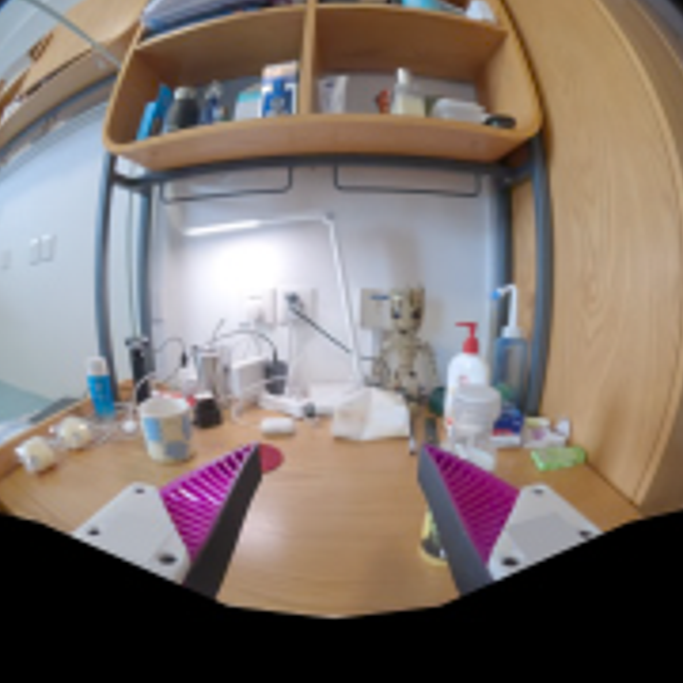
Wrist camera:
Q1. Give the depth of the surface at (199, 66) relative to the camera. Measure in inches.
A1. About 19.8 inches.

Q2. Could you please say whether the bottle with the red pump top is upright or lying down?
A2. The bottle with the red pump top is standing upright.

Q3. Is the small cup-like container located at (165, 430) less than 8.7 inches away from where the picture was taken? (Y/N)
A3. N.

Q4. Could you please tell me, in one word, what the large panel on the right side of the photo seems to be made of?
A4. Wood

Q5. I'm trying to figure out how much farther back the blue bottle located at (104, 388) is than the surface at (168, 434). Any idea? Measure in inches.
A5. About 4.4 inches.

Q6. which is deeper the wooden desk located at (335, 533) or the surface at (400, 100)
A6. The surface at (400, 100).

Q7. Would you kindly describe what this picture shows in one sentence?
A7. A two-fingered gripper with magenta ribbed pads reaches toward a desk cluttered with bottles, a patterned cup, a small humanoid figure and cables, with a shelf of items above.

